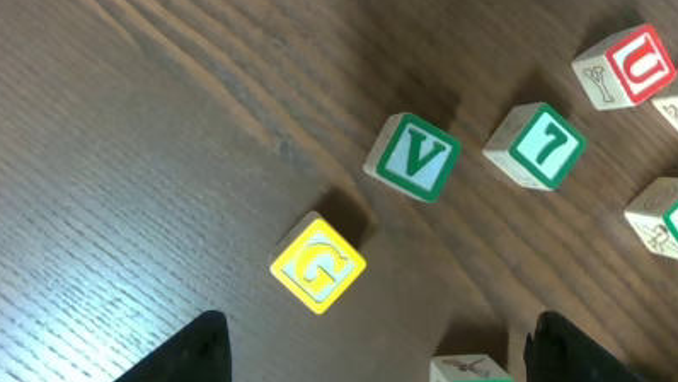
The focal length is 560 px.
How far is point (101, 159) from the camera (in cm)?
24.3
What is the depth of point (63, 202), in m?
0.24
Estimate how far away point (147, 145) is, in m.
0.25
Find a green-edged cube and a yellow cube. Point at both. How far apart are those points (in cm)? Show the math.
Green-edged cube: pixel (414, 154), depth ≈ 23.9 cm
Yellow cube: pixel (321, 265), depth ≈ 23.1 cm
Difference in the image plane ≈ 6.1 cm
Depth difference = 23.9 - 23.1 = 0.8 cm
Total distance = √(difference in the image plane² + depth difference²) = √(6.1² + 0.8²) = 6.2 cm
